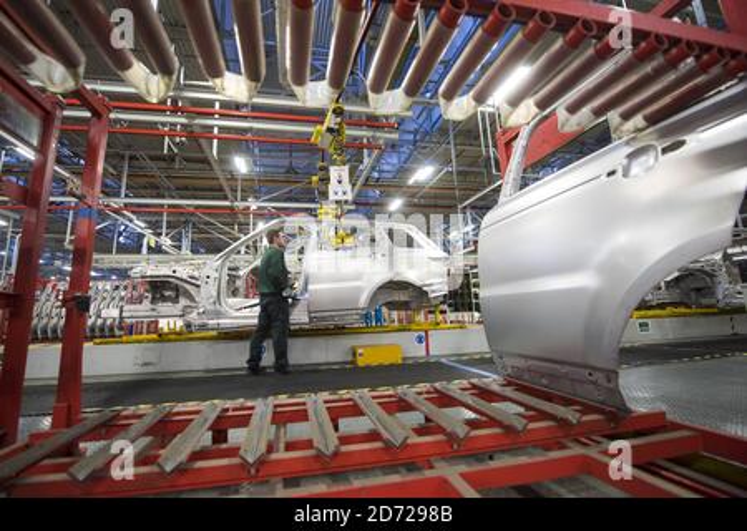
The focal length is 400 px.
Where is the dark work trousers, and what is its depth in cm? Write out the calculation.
Location: (271, 329)
Edges: (256, 367), (278, 296)
Size in pixels = √((278 − 256)² + (367 − 296)²) = 74 px
Actual size ≈ 90.0 cm
Depth = focal length × actual size / size in pixels = 400 × 90.0 / 74 = 486.5 cm
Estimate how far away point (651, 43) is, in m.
1.964
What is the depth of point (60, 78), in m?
1.973
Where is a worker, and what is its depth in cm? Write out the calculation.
Location: (273, 306)
Edges: (258, 374), (278, 229)
Size in pixels = √((278 − 258)² + (374 − 229)²) = 146 px
Actual size ≈ 176.1 cm
Depth = focal length × actual size / size in pixels = 400 × 176.1 / 146 = 482.5 cm
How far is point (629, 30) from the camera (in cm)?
191.9
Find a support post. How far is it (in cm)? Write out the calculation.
Location: (82, 269)
Edges: (65, 425), (98, 97)
Size in pixels = √((98 − 65)² + (425 − 97)²) = 330 px
Actual size ≈ 217.0 cm
Depth = focal length × actual size / size in pixels = 400 × 217.0 / 330 = 263.0 cm
